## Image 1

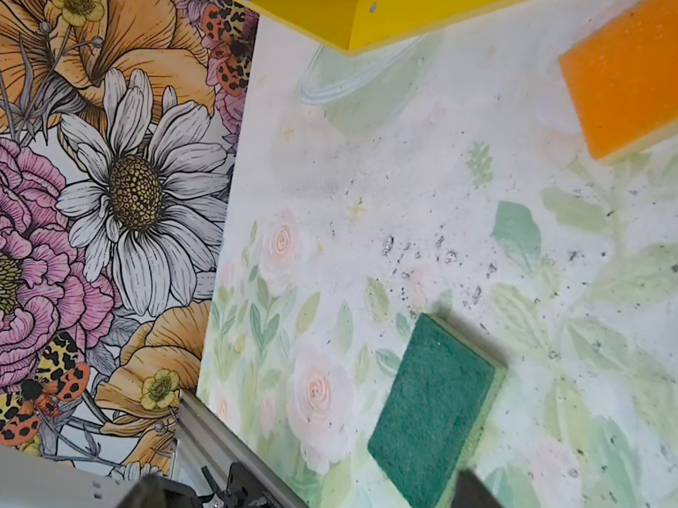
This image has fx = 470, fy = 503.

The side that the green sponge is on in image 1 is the right.
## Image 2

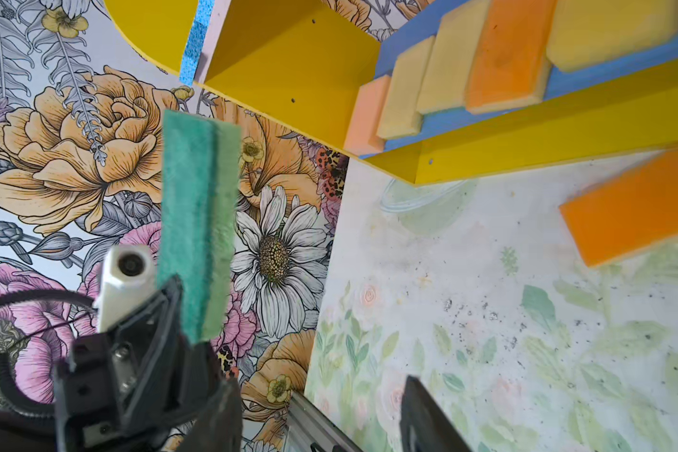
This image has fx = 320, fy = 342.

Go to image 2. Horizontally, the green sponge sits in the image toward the left.
